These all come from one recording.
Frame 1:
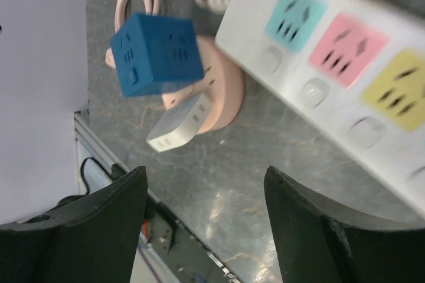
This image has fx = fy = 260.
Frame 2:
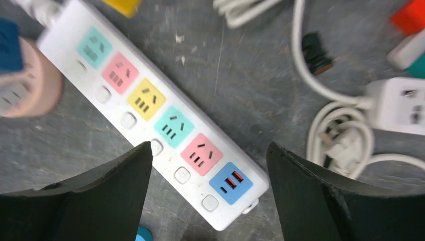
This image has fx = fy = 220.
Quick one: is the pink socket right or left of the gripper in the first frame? right
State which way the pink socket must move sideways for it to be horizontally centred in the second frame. right
